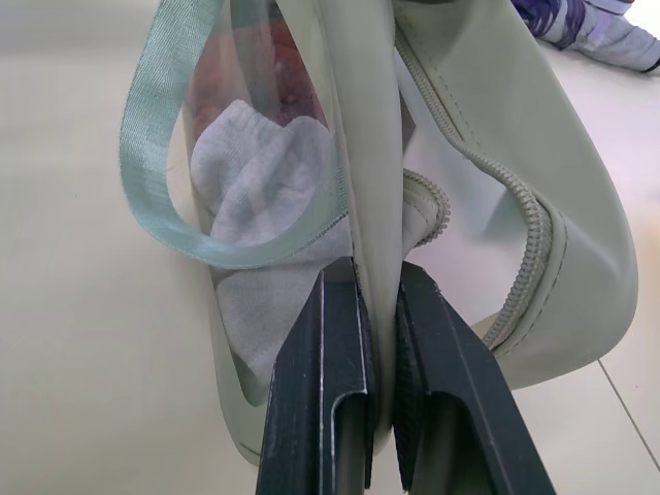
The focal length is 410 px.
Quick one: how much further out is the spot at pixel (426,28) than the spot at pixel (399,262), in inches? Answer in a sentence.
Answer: Along the optical axis, the spot at pixel (426,28) lies beyond the spot at pixel (399,262) by 1.7in.
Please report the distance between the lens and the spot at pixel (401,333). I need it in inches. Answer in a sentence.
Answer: The camera is separated from the spot at pixel (401,333) by 2.6in.
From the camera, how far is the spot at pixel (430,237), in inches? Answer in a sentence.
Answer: As far as I can tell, the spot at pixel (430,237) is 3.6in from the camera.
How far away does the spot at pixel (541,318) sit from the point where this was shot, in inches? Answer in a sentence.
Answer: From where the picture was taken, the spot at pixel (541,318) is about 3.3in away.
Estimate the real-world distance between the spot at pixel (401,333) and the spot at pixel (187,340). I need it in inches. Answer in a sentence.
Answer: The segment joining the spot at pixel (401,333) and the spot at pixel (187,340) has a length of 5.7in.
